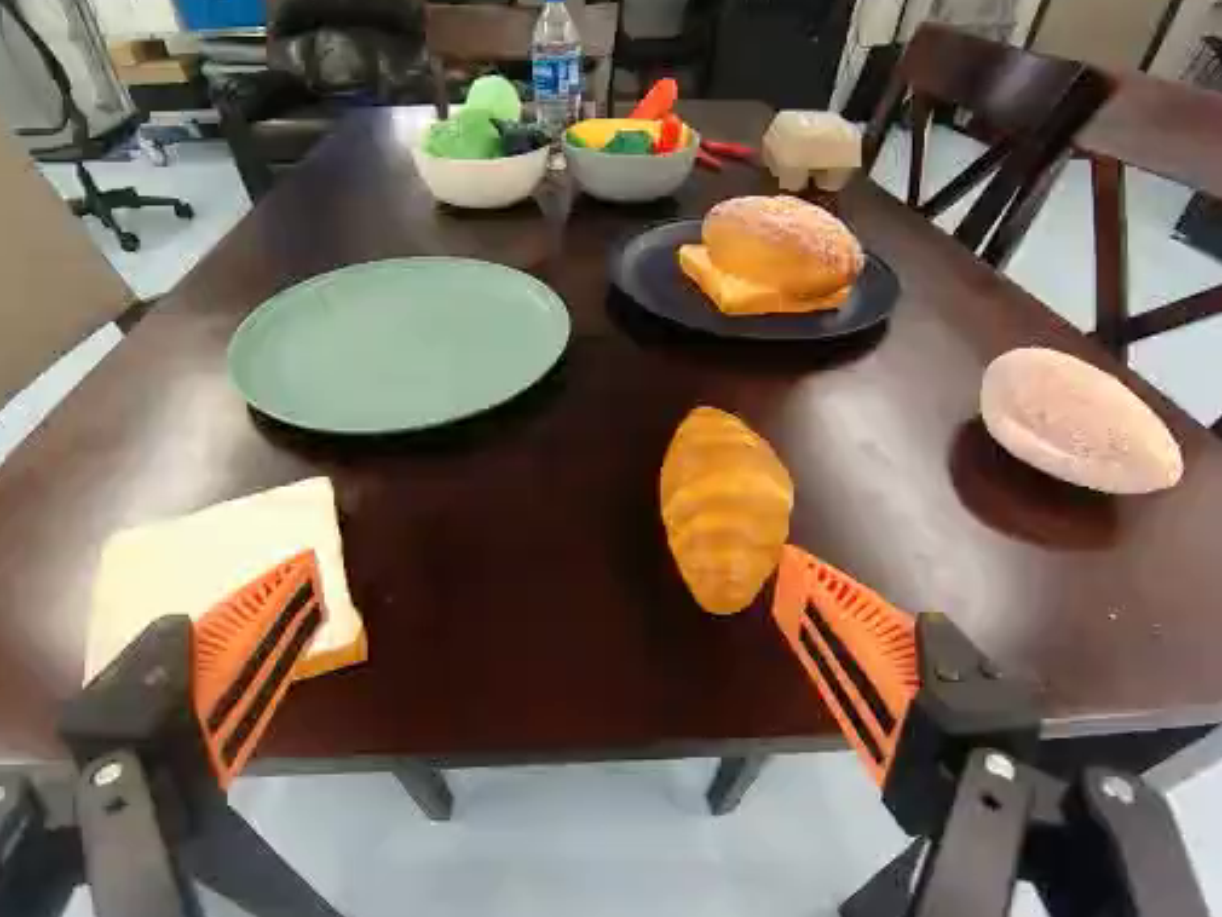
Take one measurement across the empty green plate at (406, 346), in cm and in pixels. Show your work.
Actual span ≈ 24.5 cm
Opposite edges: (228, 365), (569, 329)
Apparent span = √((569 − 228)² + (365 − 329)²) = 343 px
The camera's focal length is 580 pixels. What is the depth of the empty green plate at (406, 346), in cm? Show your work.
Depth = focal length × actual span / apparent span = 580 × 24.5 / 343 = 41.4 cm
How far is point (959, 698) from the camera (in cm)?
11.1
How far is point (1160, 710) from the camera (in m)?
0.23
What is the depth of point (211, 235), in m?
2.55
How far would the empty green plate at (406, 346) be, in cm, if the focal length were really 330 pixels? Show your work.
Depth = focal length × actual span / apparent span = 330 × 24.5 / 343 = 23.6 cm
